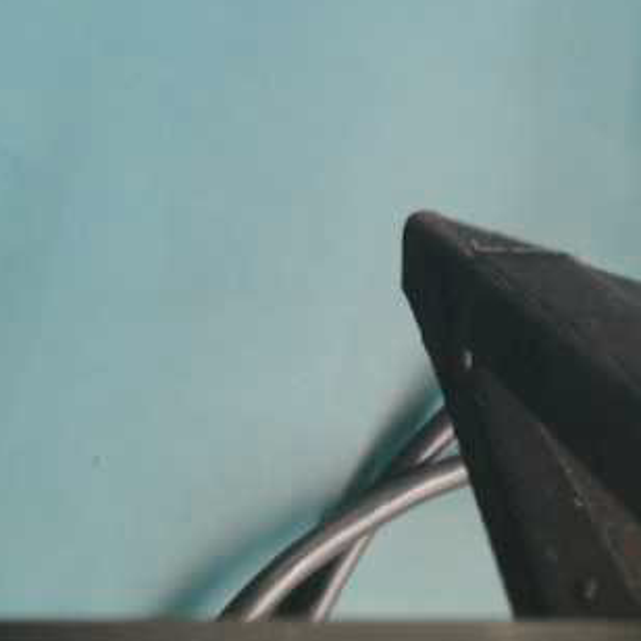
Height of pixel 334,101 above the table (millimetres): 0
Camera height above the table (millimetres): 210
